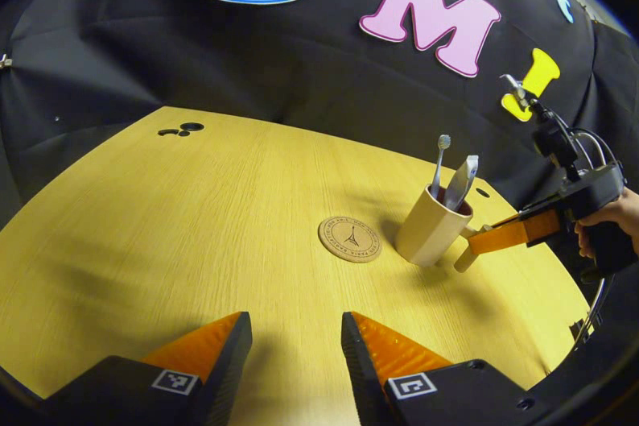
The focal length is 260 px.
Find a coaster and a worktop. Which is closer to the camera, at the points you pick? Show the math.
Coaster: pixel (350, 238), depth ≈ 33.4 cm
Worktop: pixel (174, 229), depth ≈ 27.0 cm
Depths: 27.0 < 33.4
Closer: worktop
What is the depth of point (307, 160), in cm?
51.7
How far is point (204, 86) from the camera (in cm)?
54.5
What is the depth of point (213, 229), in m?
0.288
